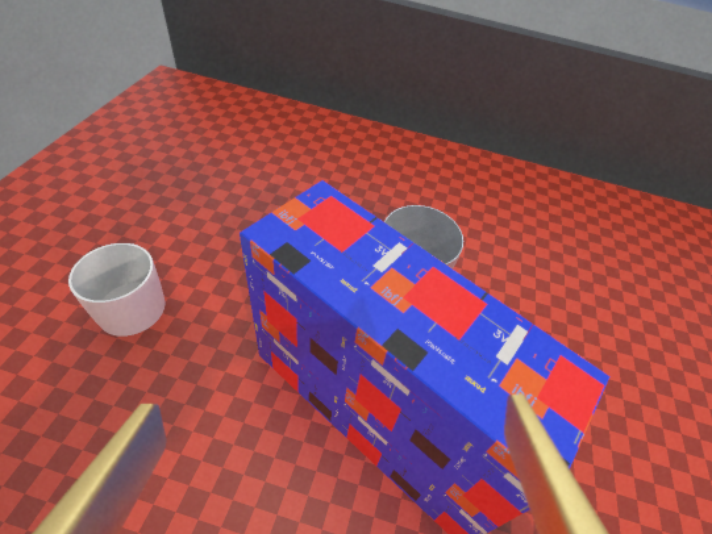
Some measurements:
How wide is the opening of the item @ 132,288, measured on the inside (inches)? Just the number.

2.0

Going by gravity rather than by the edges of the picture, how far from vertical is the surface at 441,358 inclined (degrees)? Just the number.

90

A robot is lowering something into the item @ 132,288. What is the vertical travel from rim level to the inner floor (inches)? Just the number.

1.8

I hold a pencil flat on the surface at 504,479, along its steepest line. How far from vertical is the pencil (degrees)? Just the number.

0

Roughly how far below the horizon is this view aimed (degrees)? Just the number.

52

